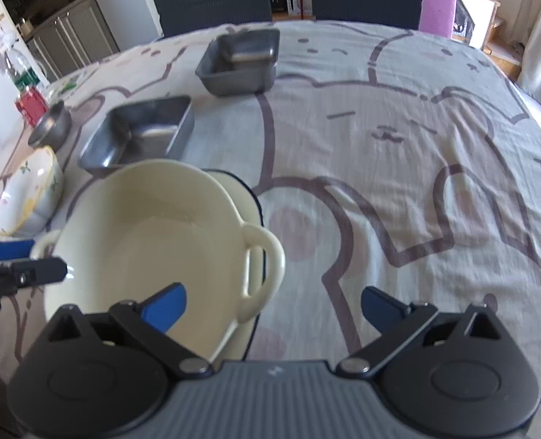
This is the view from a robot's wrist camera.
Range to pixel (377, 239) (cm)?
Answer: I'd say 22.1 centimetres.
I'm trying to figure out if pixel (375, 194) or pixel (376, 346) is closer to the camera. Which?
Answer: Pixel (376, 346) is nearer.
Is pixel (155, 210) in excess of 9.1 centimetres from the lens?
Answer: yes
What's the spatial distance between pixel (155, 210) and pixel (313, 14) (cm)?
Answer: ~94.5 centimetres
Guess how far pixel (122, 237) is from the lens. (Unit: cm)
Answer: 22.4 centimetres, roughly.
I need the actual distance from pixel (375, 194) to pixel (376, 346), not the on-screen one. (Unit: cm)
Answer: 20.0 centimetres or so.
